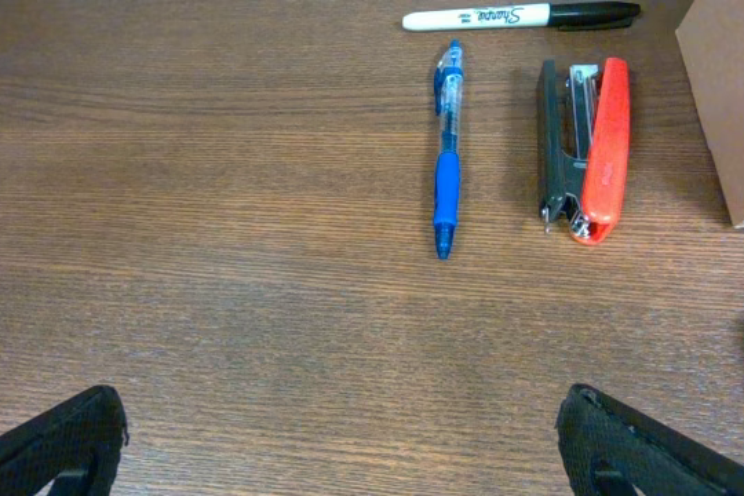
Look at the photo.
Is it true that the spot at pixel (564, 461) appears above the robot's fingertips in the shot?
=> No.
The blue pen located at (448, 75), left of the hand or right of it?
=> Hmm, right.
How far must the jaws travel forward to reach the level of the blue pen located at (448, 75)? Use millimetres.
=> About 198 millimetres, forward only.
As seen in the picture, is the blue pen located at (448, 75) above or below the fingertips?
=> The blue pen located at (448, 75) appears above the fingertips in the picture.
